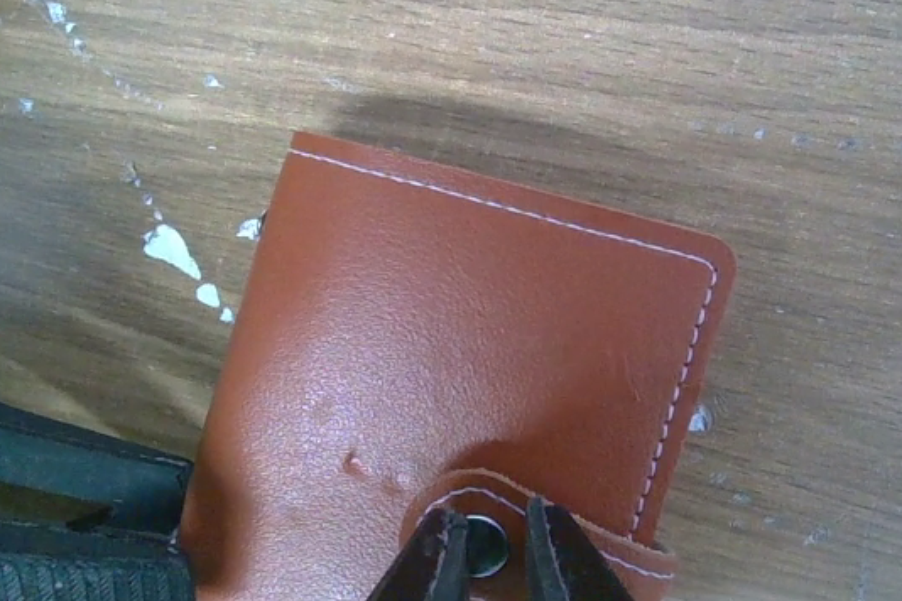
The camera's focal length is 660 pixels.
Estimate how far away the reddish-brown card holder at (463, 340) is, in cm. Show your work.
Actual span ~ 7.3 cm
Opposite edges: (209, 416), (655, 525)
Span in pixels = sqrt((655 - 209)**2 + (525 - 416)**2) = 459 px
Distance = focal length * actual span / span in pixels = 660 * 7.3 / 459 = 10.5 cm
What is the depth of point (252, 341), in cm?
10.5
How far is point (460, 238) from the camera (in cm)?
9.7
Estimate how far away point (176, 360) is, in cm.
12.9
